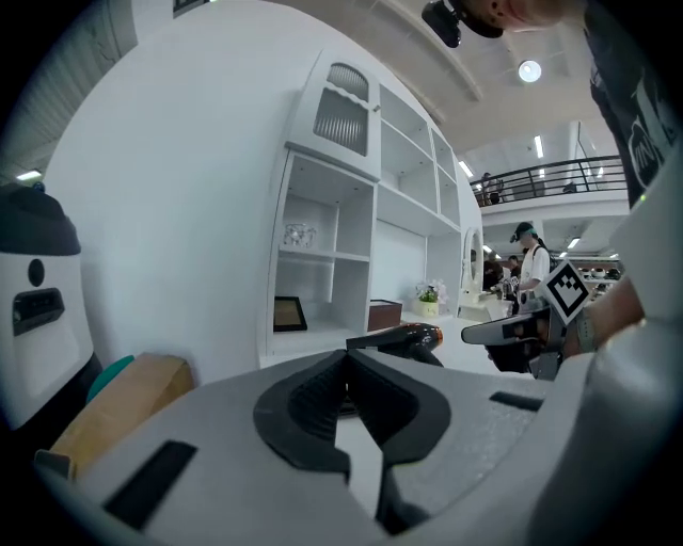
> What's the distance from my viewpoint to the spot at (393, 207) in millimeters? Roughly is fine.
651
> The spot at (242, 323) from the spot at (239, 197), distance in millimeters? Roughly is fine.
436
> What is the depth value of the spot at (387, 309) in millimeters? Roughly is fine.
611
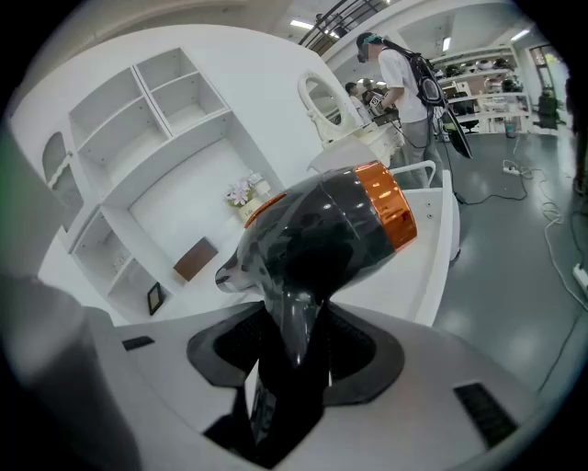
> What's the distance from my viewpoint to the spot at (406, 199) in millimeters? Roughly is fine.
275
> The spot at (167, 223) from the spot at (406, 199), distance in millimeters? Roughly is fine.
1008
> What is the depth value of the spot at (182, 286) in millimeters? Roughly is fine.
531
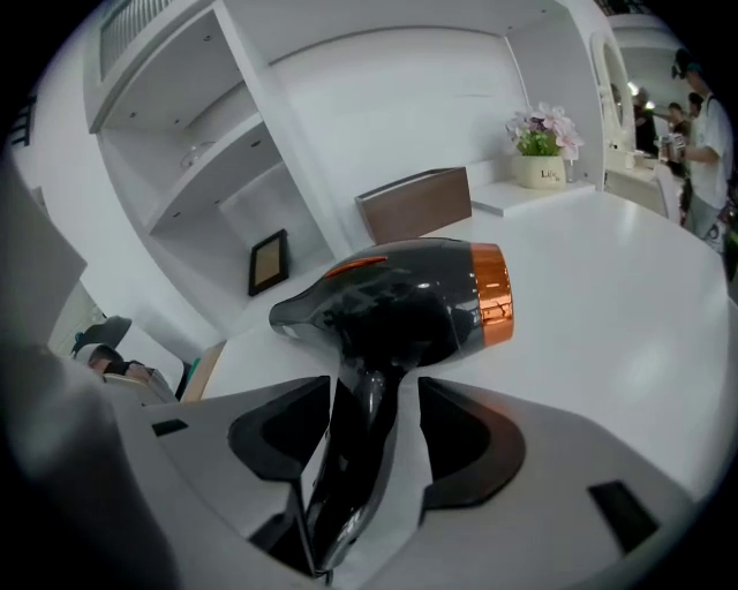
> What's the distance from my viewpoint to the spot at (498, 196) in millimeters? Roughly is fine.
309
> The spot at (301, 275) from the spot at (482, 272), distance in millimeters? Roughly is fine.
341
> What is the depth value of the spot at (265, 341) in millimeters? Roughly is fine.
236
